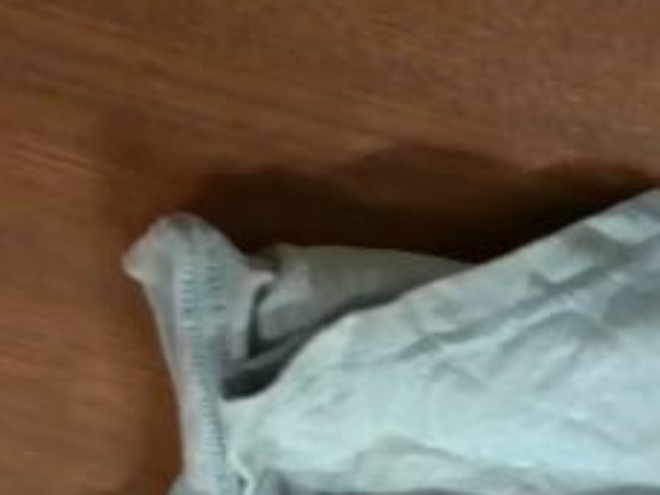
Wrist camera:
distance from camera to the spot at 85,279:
25.7 centimeters
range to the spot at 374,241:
27.5 centimeters
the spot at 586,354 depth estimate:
27.2 centimeters
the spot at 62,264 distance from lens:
25.4 centimeters
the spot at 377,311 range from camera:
25.4 centimeters
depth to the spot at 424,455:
27.4 centimeters
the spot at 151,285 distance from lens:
25.3 centimeters
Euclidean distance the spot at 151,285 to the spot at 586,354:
12.1 centimeters
